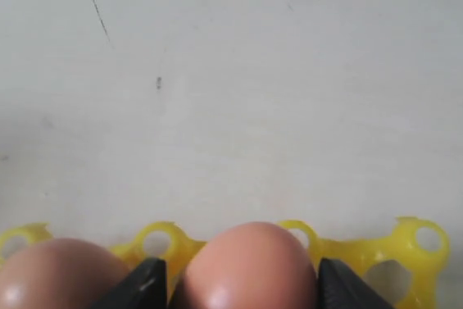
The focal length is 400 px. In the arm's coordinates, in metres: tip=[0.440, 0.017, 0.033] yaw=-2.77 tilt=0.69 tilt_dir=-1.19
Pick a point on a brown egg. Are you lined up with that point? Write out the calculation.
Brown egg: pixel (243, 304)
Where the gripper would land if lowered vertically: (244, 286)
Error right in the image: about 0.000 m
Error up in the image: about -0.006 m
Image right, in the arm's axes = (cos(yaw), sin(yaw)) = (cos(-2.77), sin(-2.77)) = (-0.932, -0.363)
Image up, in the arm's axes = (-sin(yaw), cos(yaw)) = (0.363, -0.932)
Move = error right * image right + error up * image up = 0.000 * (-0.932, -0.363) + (-0.006) * (0.363, -0.932) = (-0.002, 0.006) m
Goal = tip + move = (0.440, 0.017) + (-0.002, 0.006) = (0.438, 0.023) m
Length of the move = sqrt((-0.002)^2 + 0.006^2) = 0.006 m
Lined up (within 0.02 m)? 0.006 < 0.02, so yes
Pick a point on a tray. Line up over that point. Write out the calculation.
Tray: pixel (411, 247)
Where the gripper would land if lowered vertically: (244, 286)
Error right in the image: about 0.069 m
Error up in the image: about 0.019 m
Image right, in the arm's axes = (cos(yaw), sin(yaw)) = (cos(-2.77), sin(-2.77)) = (-0.932, -0.363)
Image up, in the arm's axes = (-sin(yaw), cos(yaw)) = (0.363, -0.932)
Move = error right * image right + error up * image up = 0.069 * (-0.932, -0.363) + 0.019 * (0.363, -0.932) = (-0.057, -0.043) m
Goal = tip + move = (0.440, 0.017) + (-0.057, -0.043) = (0.383, -0.026) m
Length of the move = sqrt((-0.057)^2 + (-0.043)^2) = 0.071 m
Lined up already (within 0.02 m)? 0.071 >= 0.02, so no
